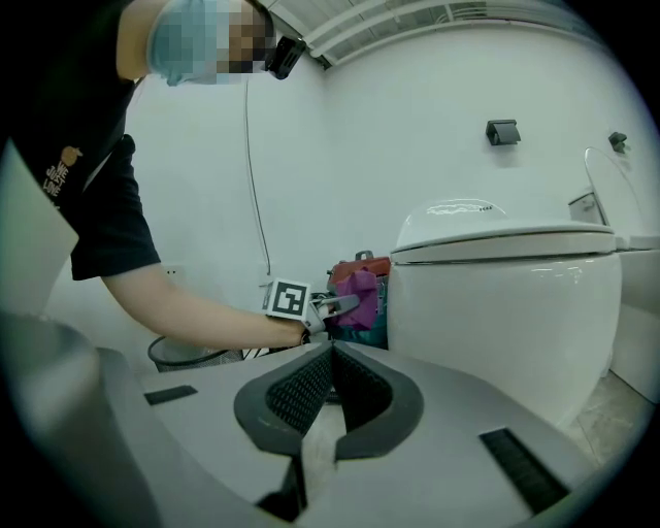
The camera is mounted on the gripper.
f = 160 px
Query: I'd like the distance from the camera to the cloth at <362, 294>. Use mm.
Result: 341 mm from the camera.
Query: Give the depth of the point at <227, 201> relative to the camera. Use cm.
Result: 50.5 cm, roughly.
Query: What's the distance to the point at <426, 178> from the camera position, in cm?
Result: Estimated at 75.5 cm.
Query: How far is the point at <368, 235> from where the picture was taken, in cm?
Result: Roughly 98.4 cm.
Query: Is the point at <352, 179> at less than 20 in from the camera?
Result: no
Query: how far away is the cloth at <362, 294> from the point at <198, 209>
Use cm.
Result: Just about 58.9 cm.
